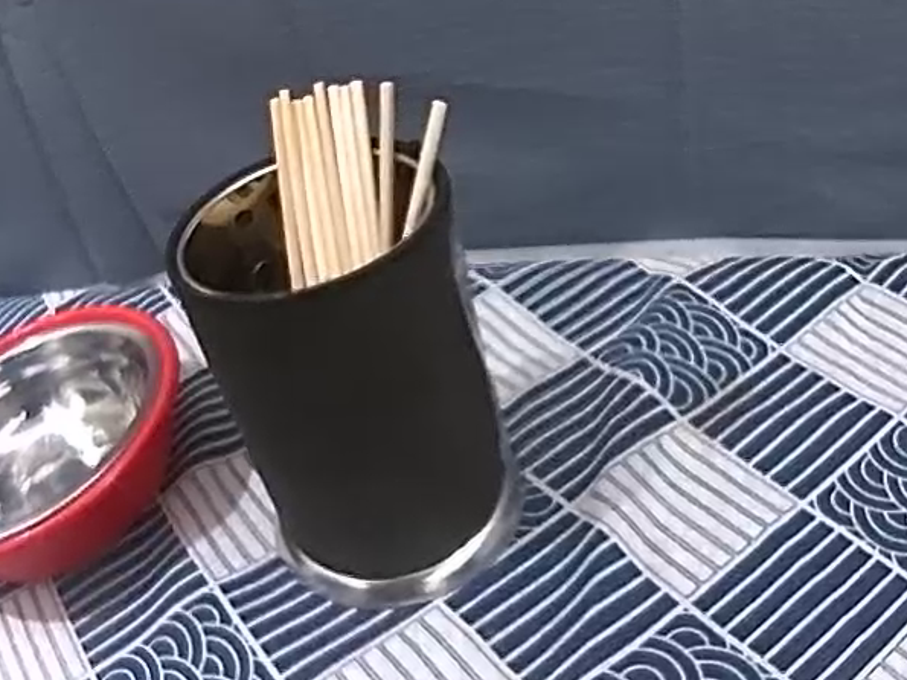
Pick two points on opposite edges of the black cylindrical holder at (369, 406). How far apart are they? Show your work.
Physical size ≈ 9.7 cm
Opposite edges: (231, 410), (481, 350)
Size in pixels = √((481 − 231)² + (410 − 350)²) = 257 px
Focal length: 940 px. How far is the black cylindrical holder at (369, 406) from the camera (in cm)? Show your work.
Depth = focal length × physical size ÷ size in pixels = 940 × 9.7 ÷ 257 = 35.5 cm
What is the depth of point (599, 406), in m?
0.466
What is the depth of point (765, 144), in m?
0.484
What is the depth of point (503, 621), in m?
0.386
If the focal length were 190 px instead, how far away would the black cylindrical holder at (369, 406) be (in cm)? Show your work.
Depth = focal length × physical size ÷ size in pixels = 190 × 9.7 ÷ 257 = 7.2 cm
